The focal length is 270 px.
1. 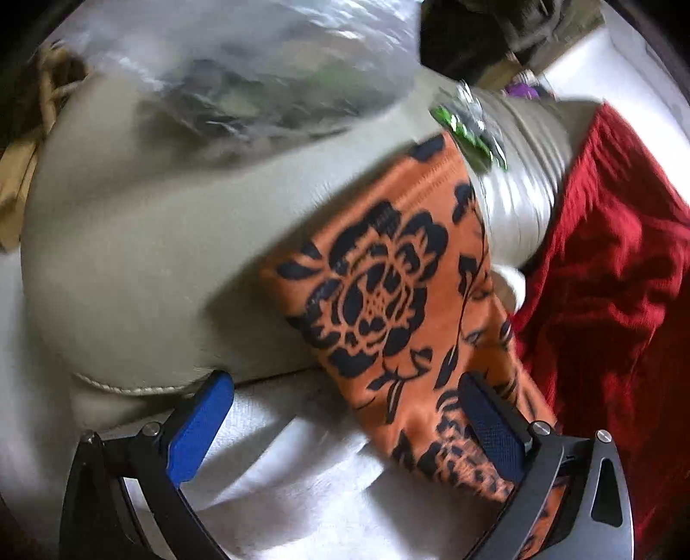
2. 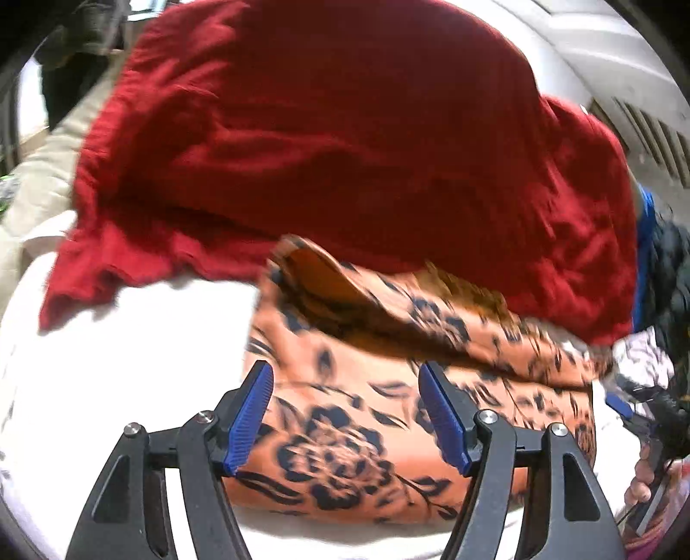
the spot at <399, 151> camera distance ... 222 mm.
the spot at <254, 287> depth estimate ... 240 mm.
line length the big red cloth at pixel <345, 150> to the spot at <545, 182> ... 309 mm.
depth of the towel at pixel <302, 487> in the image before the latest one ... 92 mm.
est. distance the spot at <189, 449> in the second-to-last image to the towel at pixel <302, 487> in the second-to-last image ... 53 mm.
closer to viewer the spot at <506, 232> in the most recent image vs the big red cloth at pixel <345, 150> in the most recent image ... The big red cloth at pixel <345, 150> in the most recent image.
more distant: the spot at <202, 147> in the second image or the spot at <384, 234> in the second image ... The spot at <384, 234> in the second image.
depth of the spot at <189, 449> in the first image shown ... 65 mm.
